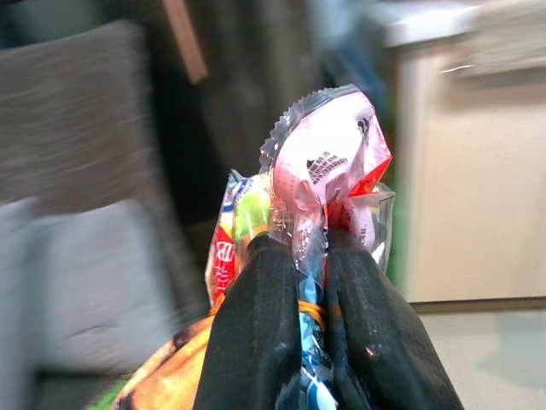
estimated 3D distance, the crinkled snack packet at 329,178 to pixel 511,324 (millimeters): 1078
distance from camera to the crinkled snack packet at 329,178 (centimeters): 8.2
